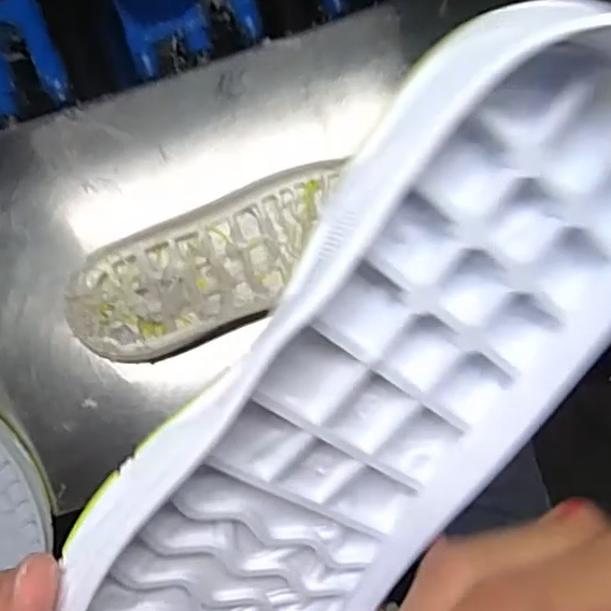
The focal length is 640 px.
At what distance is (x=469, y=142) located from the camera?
153mm

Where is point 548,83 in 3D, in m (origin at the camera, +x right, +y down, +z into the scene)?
(0.056, -0.049, 0.154)

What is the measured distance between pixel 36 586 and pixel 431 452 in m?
0.11

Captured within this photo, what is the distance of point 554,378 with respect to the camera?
164mm

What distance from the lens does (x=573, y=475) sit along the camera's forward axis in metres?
1.01

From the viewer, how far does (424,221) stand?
0.510 feet

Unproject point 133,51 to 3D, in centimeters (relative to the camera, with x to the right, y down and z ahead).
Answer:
(-11.7, -17.0, 48.4)

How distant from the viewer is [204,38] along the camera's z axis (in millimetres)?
485

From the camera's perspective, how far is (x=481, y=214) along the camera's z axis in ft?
0.51

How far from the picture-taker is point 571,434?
1.00m

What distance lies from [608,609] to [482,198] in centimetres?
10.4

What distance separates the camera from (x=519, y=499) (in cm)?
54.0

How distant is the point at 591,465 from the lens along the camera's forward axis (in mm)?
992

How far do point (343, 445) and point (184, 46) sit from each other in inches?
15.52

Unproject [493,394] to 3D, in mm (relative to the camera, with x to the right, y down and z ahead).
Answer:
(52, 26, 174)
